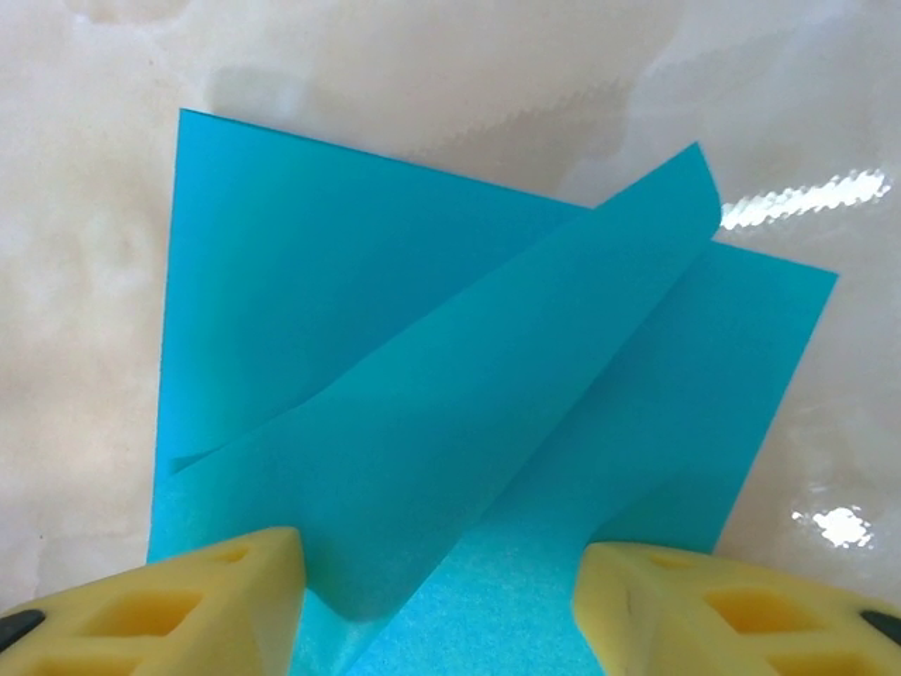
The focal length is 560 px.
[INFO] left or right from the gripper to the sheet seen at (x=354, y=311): left
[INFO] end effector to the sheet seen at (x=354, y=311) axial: 0.7 cm
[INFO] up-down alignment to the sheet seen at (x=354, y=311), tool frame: 4.1 cm up
